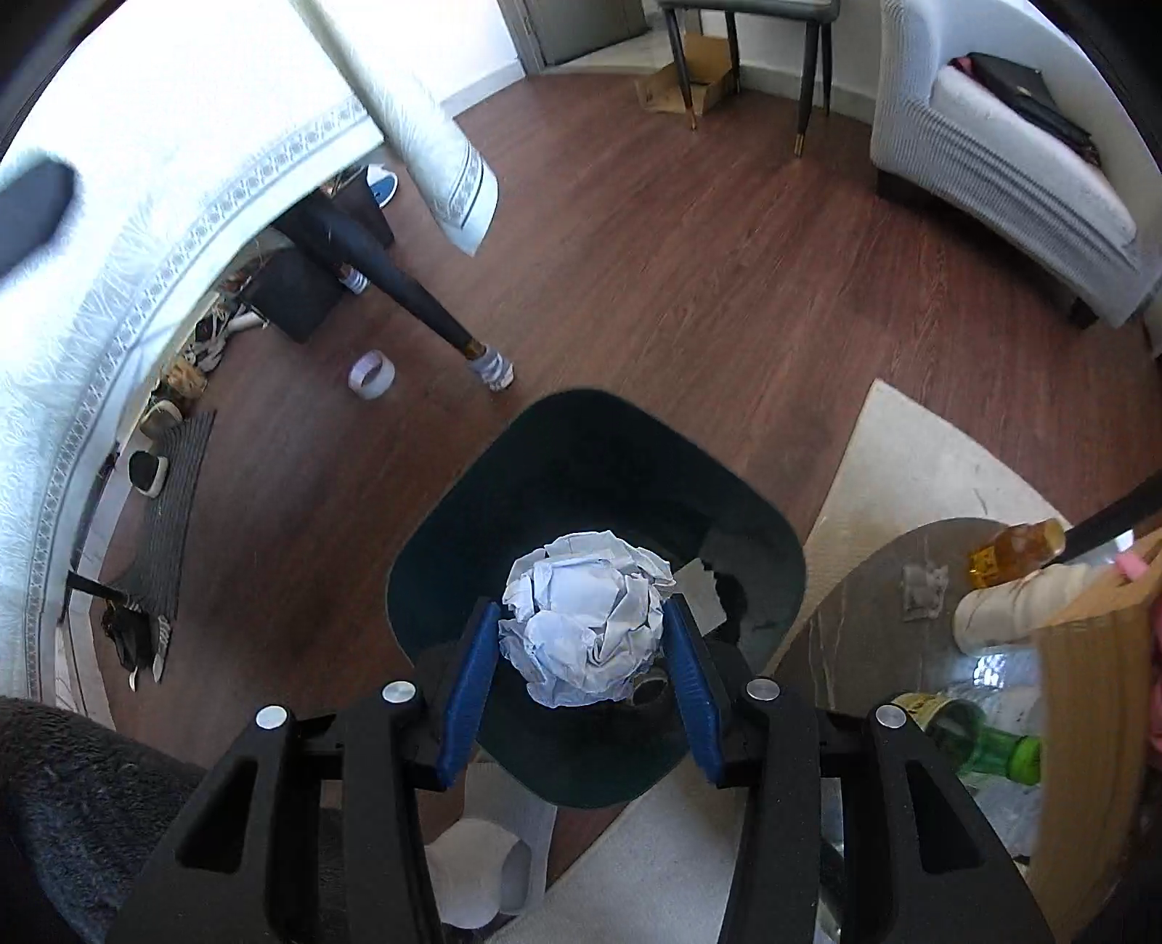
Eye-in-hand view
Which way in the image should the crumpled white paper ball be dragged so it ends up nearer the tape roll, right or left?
Left.
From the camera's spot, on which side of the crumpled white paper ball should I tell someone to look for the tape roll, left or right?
Left.
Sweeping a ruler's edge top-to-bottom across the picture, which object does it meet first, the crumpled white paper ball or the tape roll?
The tape roll.
